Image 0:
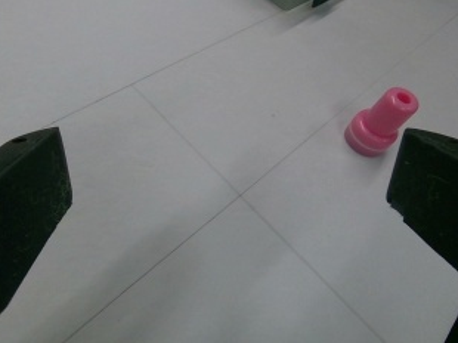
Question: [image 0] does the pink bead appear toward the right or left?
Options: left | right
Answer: right

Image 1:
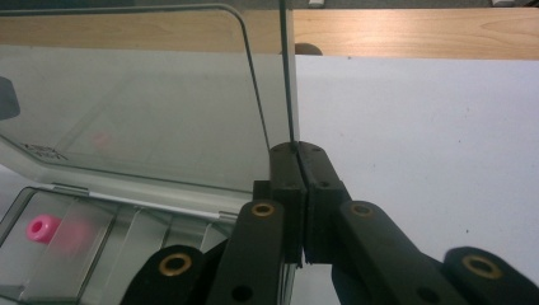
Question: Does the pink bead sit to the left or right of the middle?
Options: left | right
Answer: left

